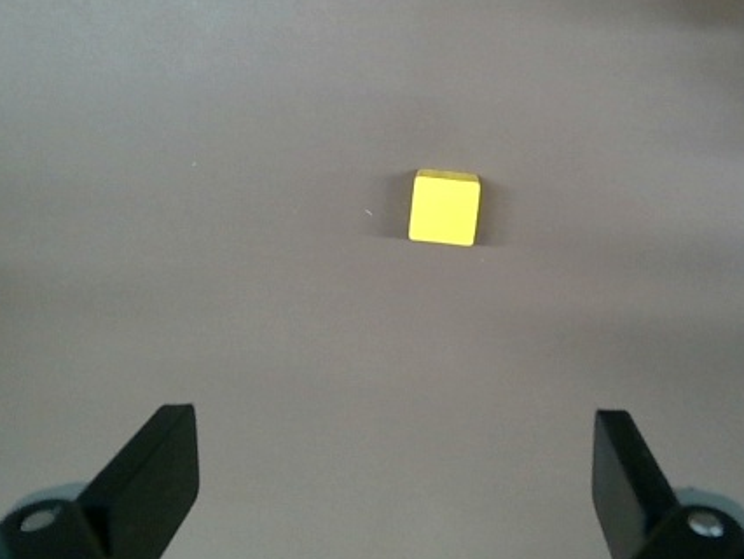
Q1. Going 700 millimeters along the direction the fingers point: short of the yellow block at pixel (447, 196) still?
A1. no

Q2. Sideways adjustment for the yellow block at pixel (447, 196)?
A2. Should be 15 millimeters to the right.

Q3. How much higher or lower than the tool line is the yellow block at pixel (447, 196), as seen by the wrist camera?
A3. 8 millimeters up in the wrist view.

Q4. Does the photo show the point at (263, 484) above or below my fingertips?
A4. In the photo, the point at (263, 484) is below the fingertips.

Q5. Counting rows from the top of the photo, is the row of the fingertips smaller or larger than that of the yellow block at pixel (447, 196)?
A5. The row number is larger for the fingertips.

